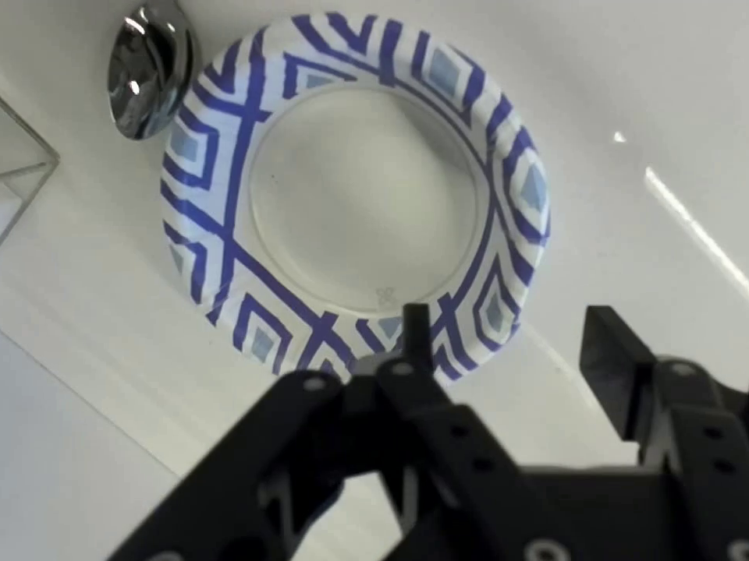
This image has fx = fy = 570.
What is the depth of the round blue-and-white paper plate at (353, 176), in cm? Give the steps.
True size ≈ 14.4 cm
Opposite edges: (162, 187), (547, 203)
Size in pixels = sqrt((547 - 162)^2 + (203 - 187)^2) = 385 px
Distance = focal length * true size / size in pixels = 570 * 14.4 / 385 = 21.3 cm
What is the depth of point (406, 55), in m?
0.193
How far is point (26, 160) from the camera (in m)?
0.266
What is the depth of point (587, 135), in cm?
21.7
